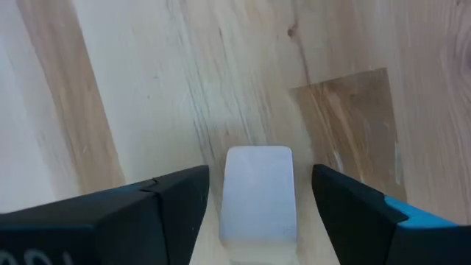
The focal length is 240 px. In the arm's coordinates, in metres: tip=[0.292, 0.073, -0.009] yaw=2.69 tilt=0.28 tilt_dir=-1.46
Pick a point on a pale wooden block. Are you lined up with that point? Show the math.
Pale wooden block: at (258, 193)
Where the gripper would land: (259, 176)
Offset right in the image ≈ 0.000 m
Offset up in the image ≈ -0.002 m
Image right, in the arm's axes = (cos(yaw), sin(yaw)) = (cos(2.69), sin(2.69)) = (-0.900, 0.436)
Image up, in the arm's axes = (-sin(yaw), cos(yaw)) = (-0.436, -0.900)
Move = offset right × image right + offset up × image up = 0.000 × (-0.900, 0.436) + (-0.002) × (-0.436, -0.900) = (0.001, 0.002) m
New position = tip + move = (0.292, 0.073) + (0.001, 0.002) = (0.293, 0.075) m
Length of the move = √(0.001² + 0.002²) = 0.002 m
Lined up (within 0.02 m)? 0.002 < 0.02, so yes
